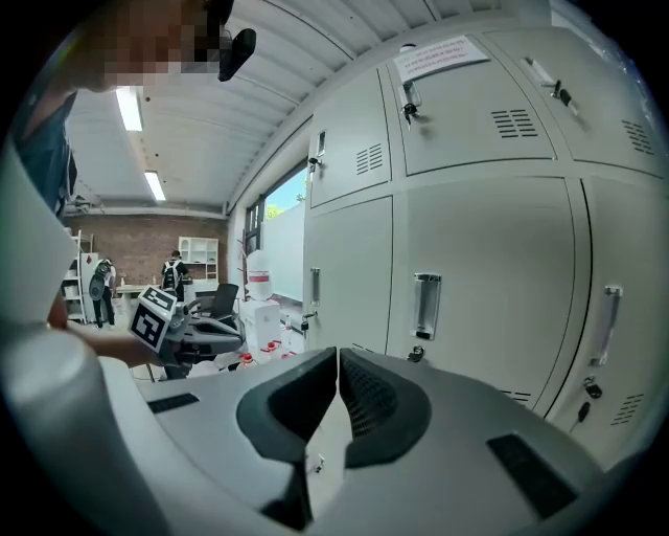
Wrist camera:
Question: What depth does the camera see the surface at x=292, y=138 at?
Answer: It's roughly 148.7cm from the lens.

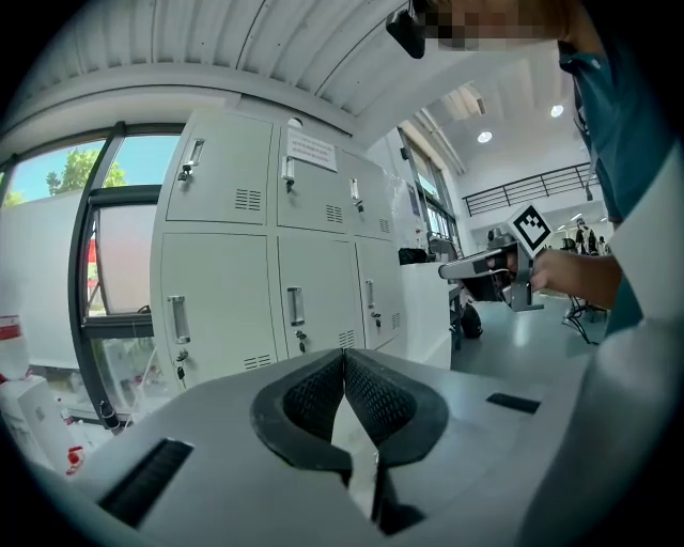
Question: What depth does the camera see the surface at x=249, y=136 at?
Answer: It's roughly 40.6cm from the lens.

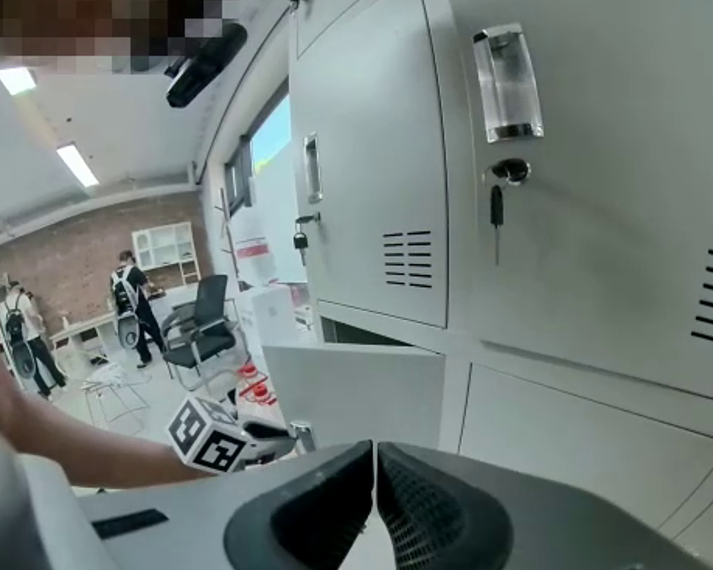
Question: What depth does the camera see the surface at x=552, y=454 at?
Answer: It's roughly 14.2cm from the lens.

